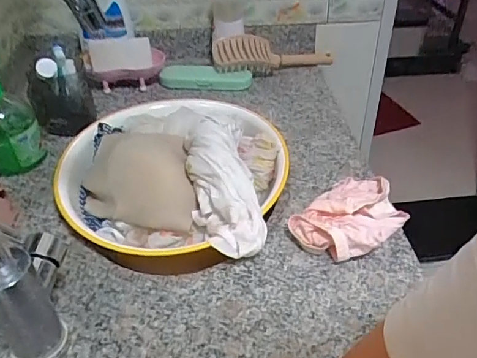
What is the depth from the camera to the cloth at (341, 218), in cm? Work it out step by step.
Edge pixels: (299, 244), (388, 181)
True span parallel to the image plane ≈ 13.6 cm
Apparent span = √((388 - 299)² + (244 - 181)²) = 109 px
Focal length ≈ 450 px
Distance = focal length · true span / apparent span = 450 · 13.6 / 109 = 56.1 cm
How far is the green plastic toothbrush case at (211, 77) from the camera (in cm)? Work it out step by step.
Edge pixels: (159, 75), (253, 79)
True span parallel to the image plane ≈ 17.4 cm
Apparent span = √((253 - 159)² + (79 - 75)²) = 94 px
Distance = focal length · true span / apparent span = 450 · 17.4 / 94 = 83.3 cm
